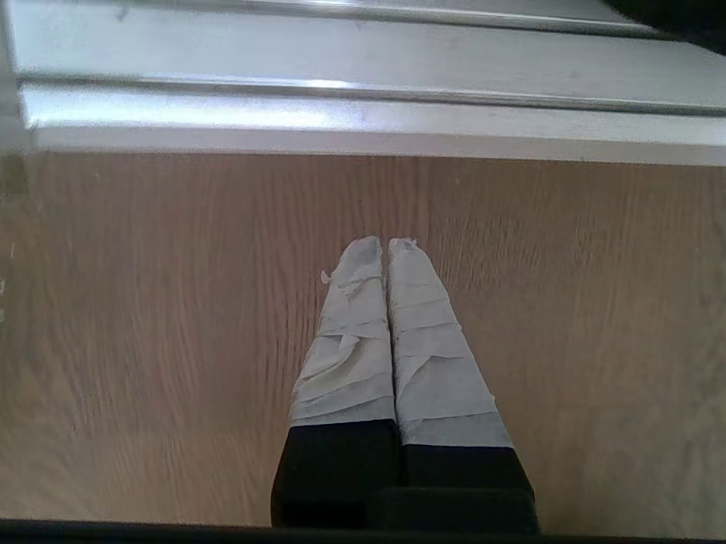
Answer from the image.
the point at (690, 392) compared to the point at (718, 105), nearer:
The point at (718, 105).
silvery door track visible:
True.
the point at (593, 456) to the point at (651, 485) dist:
8.2 cm.
